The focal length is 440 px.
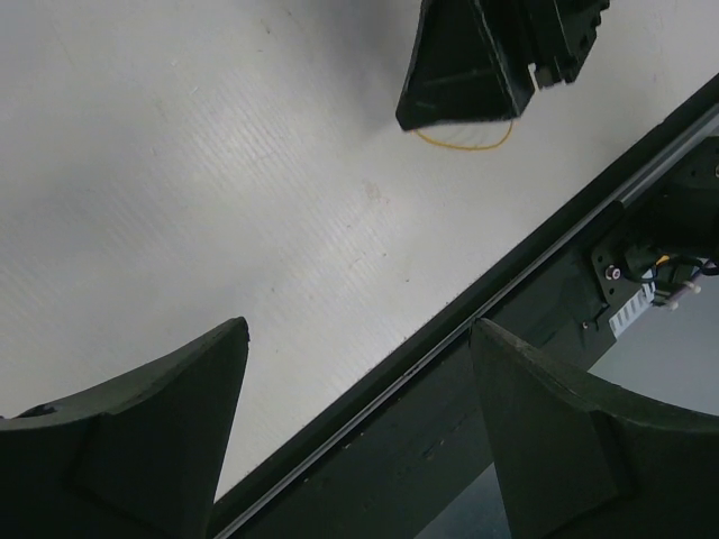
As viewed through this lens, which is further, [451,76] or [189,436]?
[451,76]

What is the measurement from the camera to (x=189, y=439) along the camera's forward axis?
3.98 inches

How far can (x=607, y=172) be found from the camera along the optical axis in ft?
1.290

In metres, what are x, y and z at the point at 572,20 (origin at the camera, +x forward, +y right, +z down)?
(0.166, 0.083, -0.098)

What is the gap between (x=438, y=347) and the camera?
364 mm

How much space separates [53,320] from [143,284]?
50 millimetres

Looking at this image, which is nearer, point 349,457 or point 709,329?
point 349,457

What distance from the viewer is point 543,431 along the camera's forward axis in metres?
0.090

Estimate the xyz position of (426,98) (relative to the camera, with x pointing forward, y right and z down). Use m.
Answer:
(0.222, 0.036, -0.091)

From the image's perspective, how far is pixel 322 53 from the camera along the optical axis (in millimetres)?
272

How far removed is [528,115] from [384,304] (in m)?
0.185

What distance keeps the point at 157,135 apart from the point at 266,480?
251mm

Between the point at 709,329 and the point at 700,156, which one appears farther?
the point at 709,329

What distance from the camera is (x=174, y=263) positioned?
266mm

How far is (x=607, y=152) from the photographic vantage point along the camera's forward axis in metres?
0.385

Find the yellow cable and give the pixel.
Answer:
(469,148)

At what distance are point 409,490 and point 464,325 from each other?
0.500 ft

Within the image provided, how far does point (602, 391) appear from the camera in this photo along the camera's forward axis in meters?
0.084
